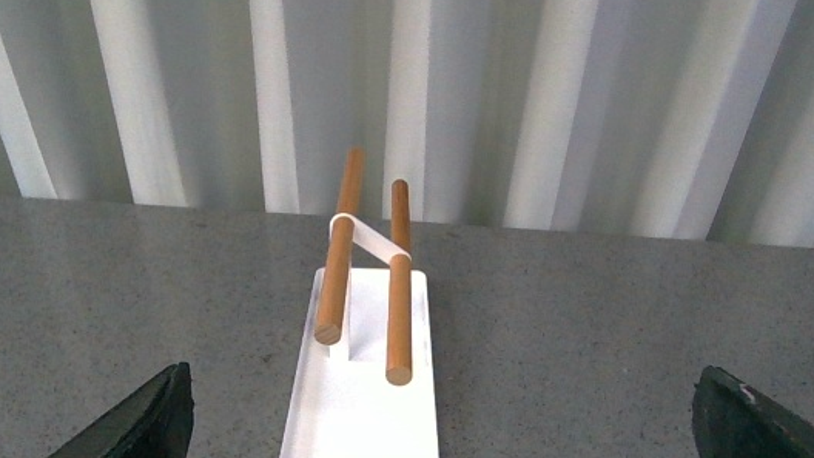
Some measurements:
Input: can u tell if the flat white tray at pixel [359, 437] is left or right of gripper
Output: left
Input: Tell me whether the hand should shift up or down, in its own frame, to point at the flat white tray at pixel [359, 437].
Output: down
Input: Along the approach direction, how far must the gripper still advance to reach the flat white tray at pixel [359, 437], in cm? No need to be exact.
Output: 24
